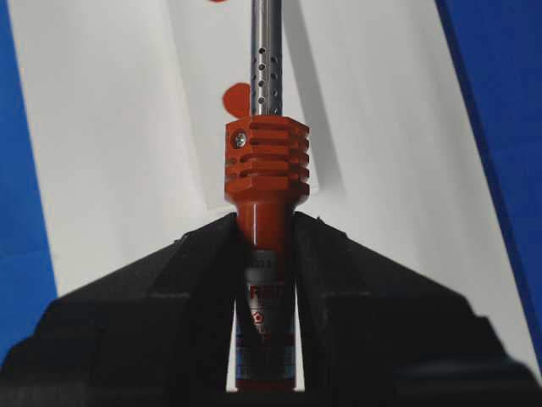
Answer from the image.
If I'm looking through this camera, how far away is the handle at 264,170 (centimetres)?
14.6 cm
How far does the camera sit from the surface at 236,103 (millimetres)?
271 mm
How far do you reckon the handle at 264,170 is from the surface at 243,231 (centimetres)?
1.8 cm
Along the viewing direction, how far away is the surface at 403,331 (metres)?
0.075 m
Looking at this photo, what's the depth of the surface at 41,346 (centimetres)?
7.1 cm
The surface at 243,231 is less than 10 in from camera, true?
yes
